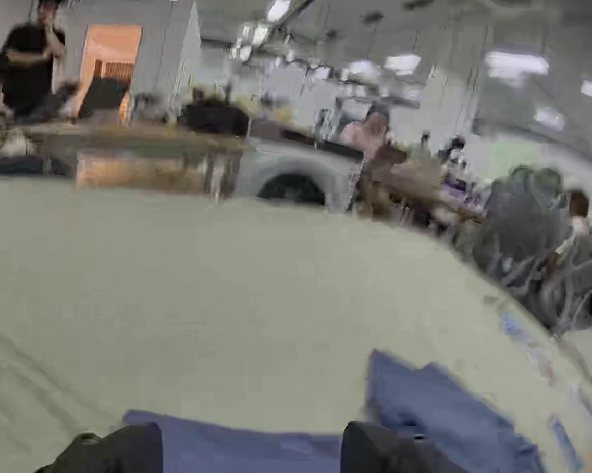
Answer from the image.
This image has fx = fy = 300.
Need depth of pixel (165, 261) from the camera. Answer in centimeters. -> It's roughly 48 centimeters from the lens.
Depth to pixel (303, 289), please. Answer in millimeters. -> Around 542 millimeters.
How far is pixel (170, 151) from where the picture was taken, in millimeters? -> It's 1075 millimeters away.
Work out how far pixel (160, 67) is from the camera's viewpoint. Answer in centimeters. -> Roughly 478 centimeters.
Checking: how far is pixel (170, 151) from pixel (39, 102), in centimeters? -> It's about 144 centimeters.
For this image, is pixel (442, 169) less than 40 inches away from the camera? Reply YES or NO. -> NO
